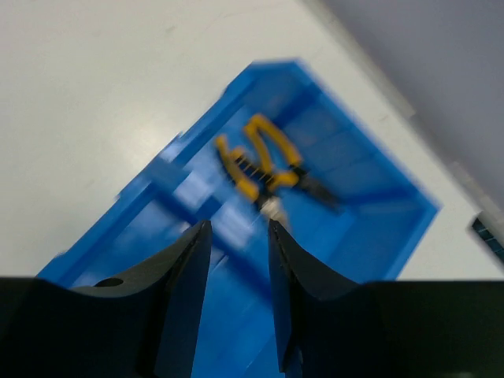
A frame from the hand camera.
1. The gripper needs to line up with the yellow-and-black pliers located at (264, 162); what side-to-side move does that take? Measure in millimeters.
It comes to 19 millimeters to the right.
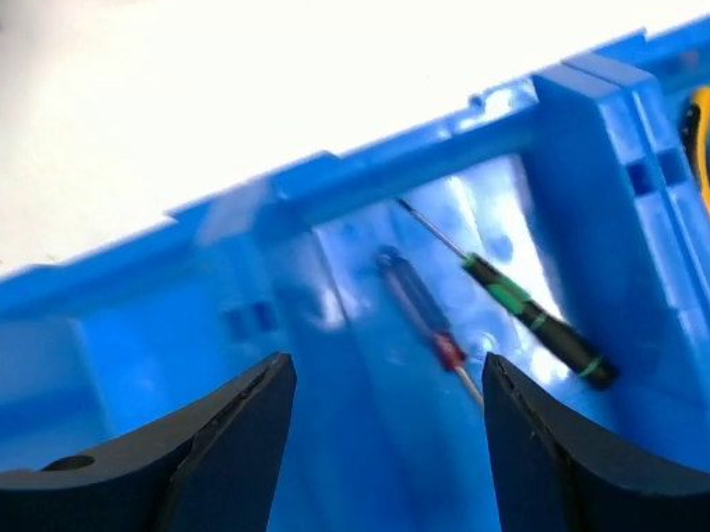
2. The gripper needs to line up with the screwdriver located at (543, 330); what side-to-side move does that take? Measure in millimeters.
It comes to 74 millimeters to the right.
